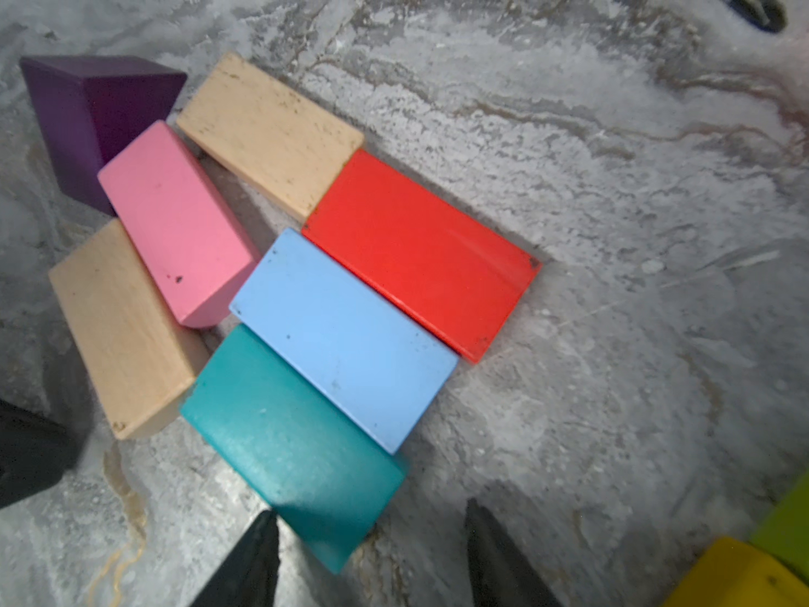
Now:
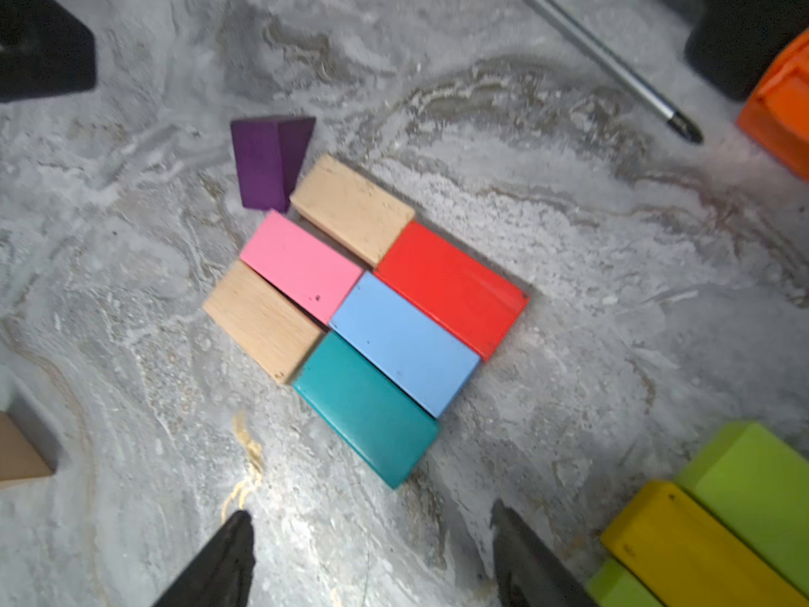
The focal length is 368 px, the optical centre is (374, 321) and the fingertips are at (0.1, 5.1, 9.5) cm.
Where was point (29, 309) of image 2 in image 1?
out of view
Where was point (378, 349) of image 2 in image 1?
[305, 349]
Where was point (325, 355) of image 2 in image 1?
[228, 362]
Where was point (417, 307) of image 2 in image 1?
[367, 284]
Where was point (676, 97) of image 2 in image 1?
out of view
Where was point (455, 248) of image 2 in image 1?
[427, 193]
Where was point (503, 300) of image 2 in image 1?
[499, 270]
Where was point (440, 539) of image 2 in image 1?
out of view
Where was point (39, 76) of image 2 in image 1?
out of view
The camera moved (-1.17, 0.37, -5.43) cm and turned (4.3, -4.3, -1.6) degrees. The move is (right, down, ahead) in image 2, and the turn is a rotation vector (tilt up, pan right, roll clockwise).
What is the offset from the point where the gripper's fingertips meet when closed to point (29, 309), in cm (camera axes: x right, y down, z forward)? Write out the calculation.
Same point in image 1: out of view, so can't triangulate
Depth by eye: about 22.5 cm
Right of the camera = (x - centre x) * depth / focal length = (29 - 374) * 22.5 / 368 = -21.1 cm
Down from the camera = (y - centre y) * depth / focal length = (309 - 321) * 22.5 / 368 = -0.7 cm
Offset = (right, down, depth) - fingertips = (-21.1, -0.7, 22.5) - (0.1, 5.1, 9.5) = (-21.2, -5.8, 13.0) cm
If I closed now, would that point be between the fingertips? no
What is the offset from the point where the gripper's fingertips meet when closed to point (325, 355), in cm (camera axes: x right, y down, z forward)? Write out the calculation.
Same point in image 1: (228, 362)
Lens distortion: small
Corrected for the turn = (228, 362) rotated by (-4.3, 4.3, 1.6) degrees = (256, 385)
Shift in x = 256 - 325 = -69 px
Pixels from centre = 256 - 374 = -118 px
Depth = (focal length * move right - pixels from centre * move ahead) / shift = (368 * (-1.17) - (-118) * (-5.43)) / (-69) = (-430.56 - 640.74) / (-69) = -1071.3 / (-69) = 15.5 cm
Right of the camera = (x - centre x) * depth / focal length = (325 - 374) * 15.5 / 368 = -2.1 cm
Down from the camera = (y - centre y) * depth / focal length = (355 - 321) * 15.5 / 368 = 1.4 cm
Offset = (right, down, depth) - fingertips = (-2.1, 1.4, 15.5) - (0.1, 5.1, 9.5) = (-2.2, -3.7, 6.0) cm
If I closed now, would that point be between the fingertips? no
